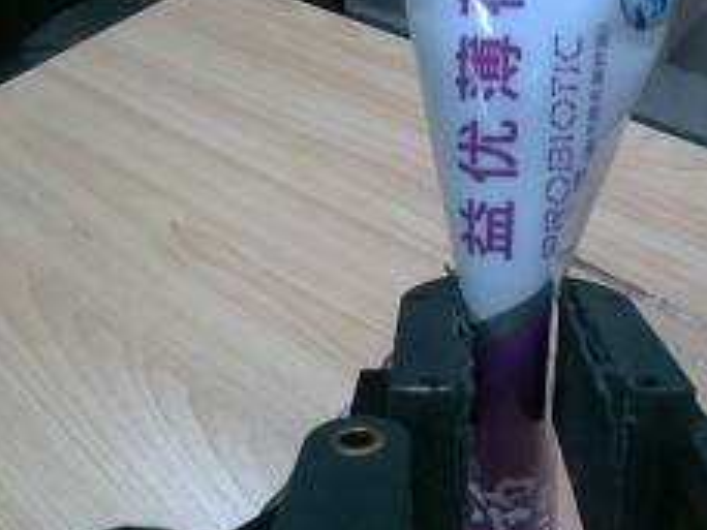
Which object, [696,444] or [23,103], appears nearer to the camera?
[696,444]

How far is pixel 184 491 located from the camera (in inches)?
8.83

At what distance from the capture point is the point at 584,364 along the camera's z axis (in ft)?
0.26

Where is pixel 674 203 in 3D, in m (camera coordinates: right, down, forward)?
(0.146, -0.029, 0.291)

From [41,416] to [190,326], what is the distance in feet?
0.19

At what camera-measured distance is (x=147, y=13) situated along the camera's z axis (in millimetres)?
442

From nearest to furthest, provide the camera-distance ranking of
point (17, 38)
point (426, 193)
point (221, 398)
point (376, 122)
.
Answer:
point (221, 398)
point (426, 193)
point (376, 122)
point (17, 38)

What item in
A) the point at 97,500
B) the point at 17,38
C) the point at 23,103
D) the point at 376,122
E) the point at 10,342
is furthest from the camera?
the point at 17,38

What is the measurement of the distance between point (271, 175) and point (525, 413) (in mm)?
252

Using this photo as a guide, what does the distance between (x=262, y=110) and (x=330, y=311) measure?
141 mm

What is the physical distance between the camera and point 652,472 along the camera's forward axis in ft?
0.23

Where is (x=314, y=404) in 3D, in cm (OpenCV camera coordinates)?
(-1.3, 4.9, 24.0)

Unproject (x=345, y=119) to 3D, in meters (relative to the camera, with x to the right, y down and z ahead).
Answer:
(-0.002, -0.074, 0.352)

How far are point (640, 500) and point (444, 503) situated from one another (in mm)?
22

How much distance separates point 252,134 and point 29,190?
10.4 centimetres

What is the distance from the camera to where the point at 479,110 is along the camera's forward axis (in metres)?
0.08

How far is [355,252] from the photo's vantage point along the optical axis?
0.29 meters

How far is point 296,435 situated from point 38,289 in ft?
0.43

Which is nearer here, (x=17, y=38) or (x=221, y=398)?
(x=221, y=398)

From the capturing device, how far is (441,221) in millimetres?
296

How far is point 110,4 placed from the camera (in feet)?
4.84

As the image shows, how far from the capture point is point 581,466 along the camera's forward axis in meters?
0.08
